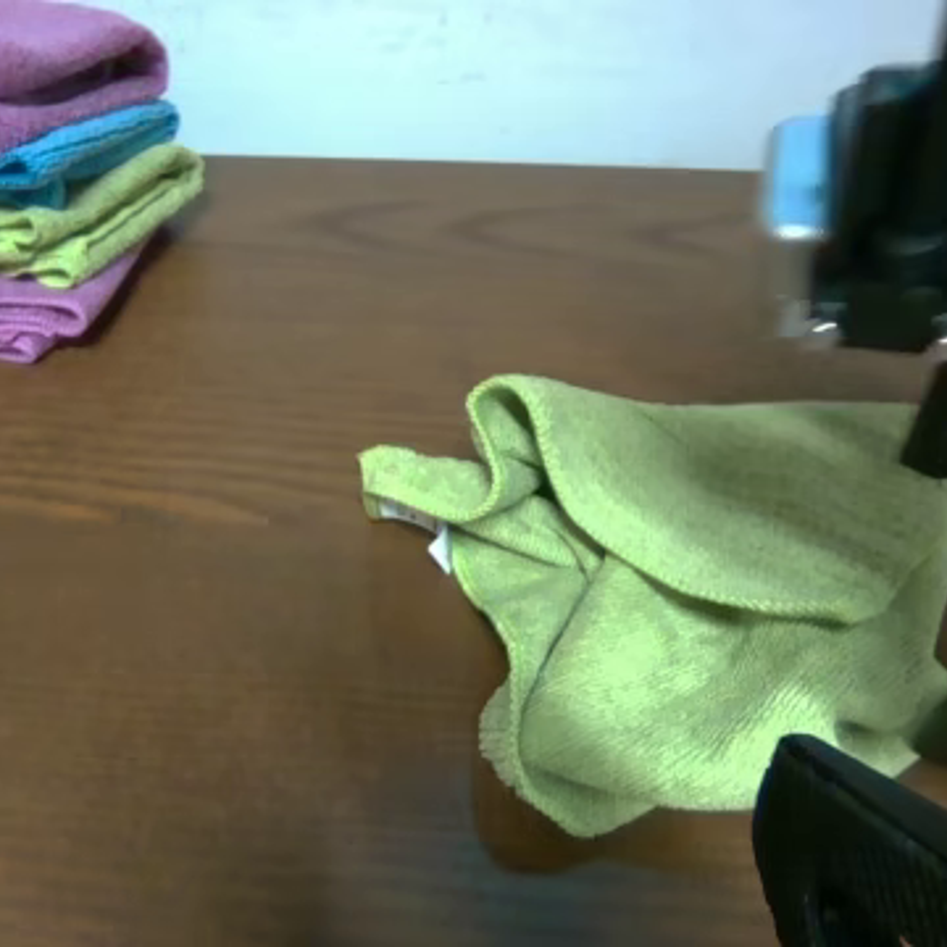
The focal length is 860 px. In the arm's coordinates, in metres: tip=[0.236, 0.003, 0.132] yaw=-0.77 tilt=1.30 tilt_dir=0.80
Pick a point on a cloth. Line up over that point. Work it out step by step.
Cloth: at (706, 553)
Going straight down, the gripper lands: below the image
Gap right in the image: about 0.115 m
Gap up in the image: about 0.142 m
Image right, in the arm's axes = (cos(yaw), sin(yaw)) = (cos(-0.77), sin(-0.77)) = (0.718, -0.696)
Image up, in the arm's axes = (-sin(yaw), cos(yaw)) = (0.696, 0.718)
Move = gap right * image right + gap up * image up = 0.115 * (0.718, -0.696) + 0.142 * (0.696, 0.718) = (0.181, 0.022) m
Target = tip + move = (0.236, 0.003) + (0.181, 0.022) = (0.417, 0.025) m
Length of the move = sqrt(0.181^2 + 0.022^2) = 0.182 m
Lined up before the move (within 0.02 m)? 0.182 >= 0.02, so no
